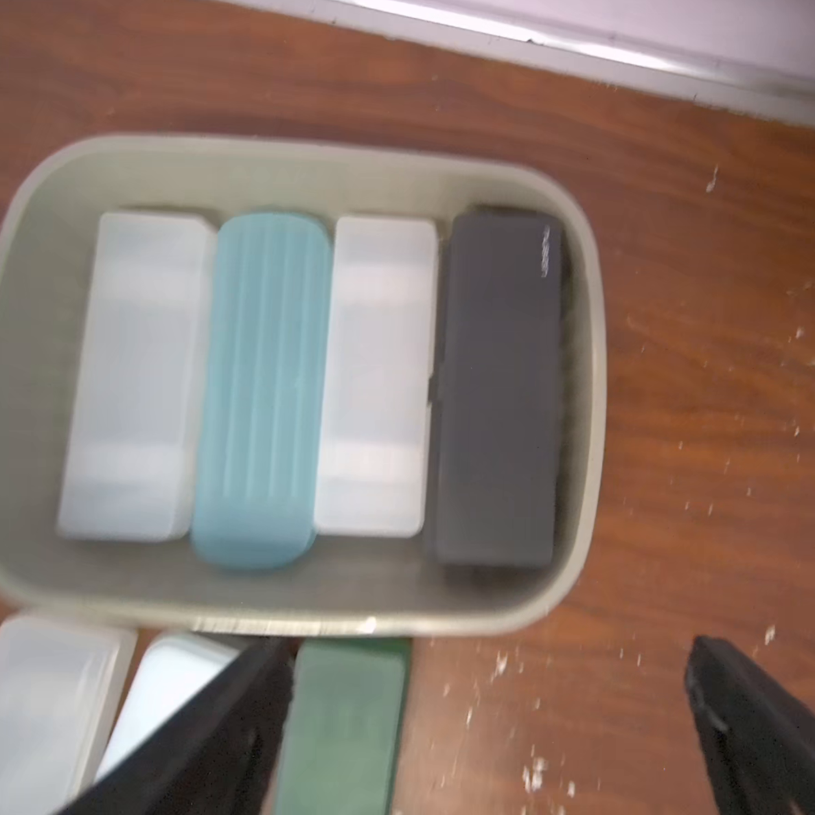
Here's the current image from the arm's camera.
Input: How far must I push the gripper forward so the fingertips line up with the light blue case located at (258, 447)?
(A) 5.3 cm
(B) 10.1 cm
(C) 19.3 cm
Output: (C) 19.3 cm
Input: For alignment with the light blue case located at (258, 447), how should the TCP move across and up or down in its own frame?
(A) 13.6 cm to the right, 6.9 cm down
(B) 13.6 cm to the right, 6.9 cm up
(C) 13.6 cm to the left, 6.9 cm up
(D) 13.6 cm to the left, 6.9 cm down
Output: (D) 13.6 cm to the left, 6.9 cm down
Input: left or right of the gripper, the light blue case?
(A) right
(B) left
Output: (B) left
